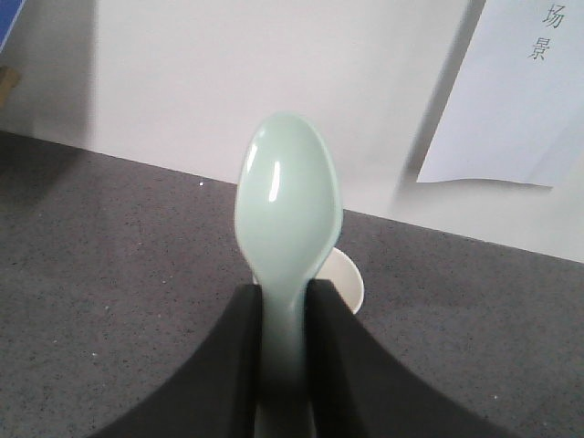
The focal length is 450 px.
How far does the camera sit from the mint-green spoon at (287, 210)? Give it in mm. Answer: I'd estimate 121 mm.
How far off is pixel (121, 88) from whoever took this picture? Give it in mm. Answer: Somewhere near 616 mm.
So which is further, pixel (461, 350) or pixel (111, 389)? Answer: Pixel (461, 350).
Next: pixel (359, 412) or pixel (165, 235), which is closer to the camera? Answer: Pixel (359, 412) sits closer.
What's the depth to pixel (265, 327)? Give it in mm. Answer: Looks like 108 mm.
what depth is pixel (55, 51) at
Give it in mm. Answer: About 598 mm.
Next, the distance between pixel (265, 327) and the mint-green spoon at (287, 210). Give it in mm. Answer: Roughly 31 mm in a straight line.
